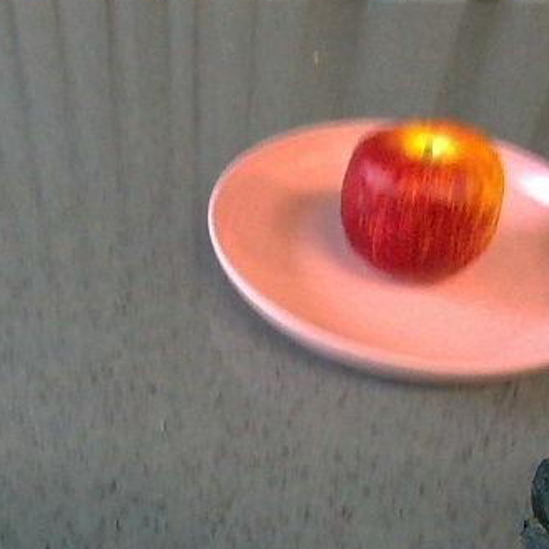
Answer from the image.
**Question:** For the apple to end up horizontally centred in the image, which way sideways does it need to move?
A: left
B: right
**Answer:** A

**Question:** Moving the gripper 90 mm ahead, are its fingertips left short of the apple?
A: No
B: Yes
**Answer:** B

